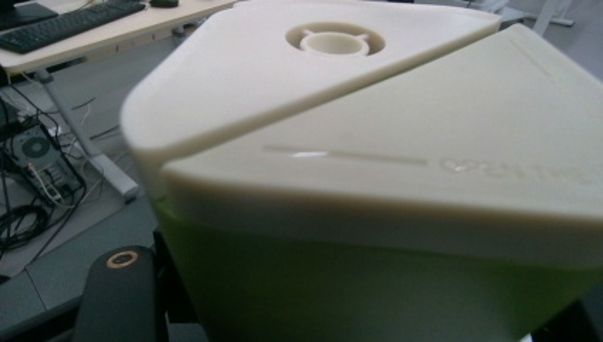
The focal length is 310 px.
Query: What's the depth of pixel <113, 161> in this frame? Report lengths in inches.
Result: It's about 56.5 in away.
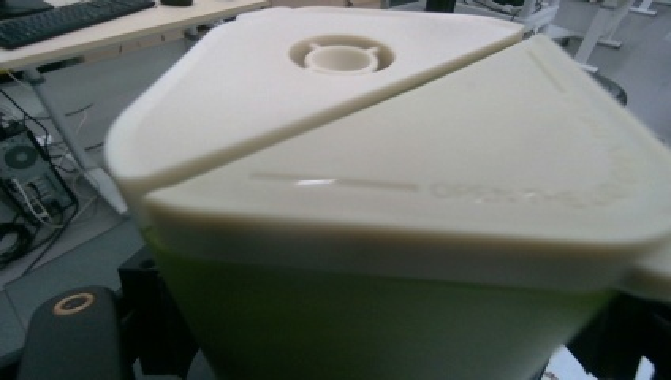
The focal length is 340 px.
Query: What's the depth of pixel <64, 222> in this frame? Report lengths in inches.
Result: It's about 49.2 in away.
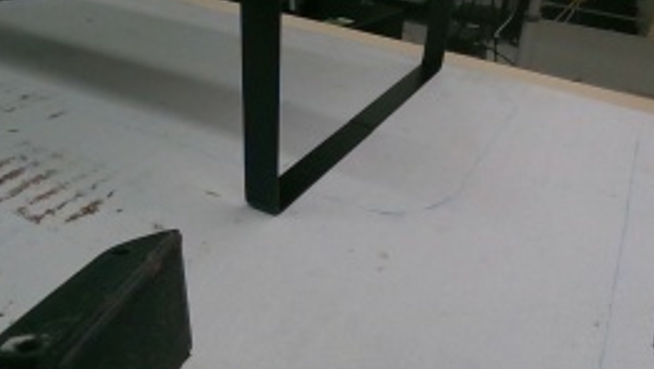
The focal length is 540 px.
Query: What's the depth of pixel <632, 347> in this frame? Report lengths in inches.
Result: It's about 6.4 in away.
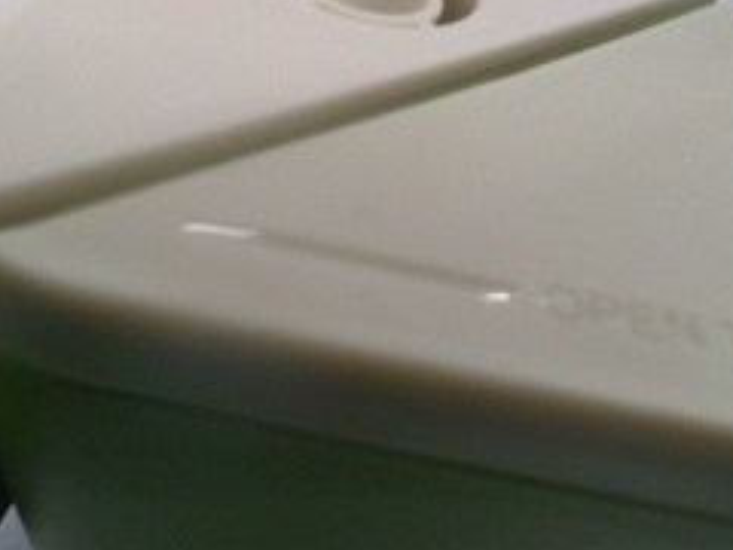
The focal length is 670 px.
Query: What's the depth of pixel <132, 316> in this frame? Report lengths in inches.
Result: It's about 1.0 in away.
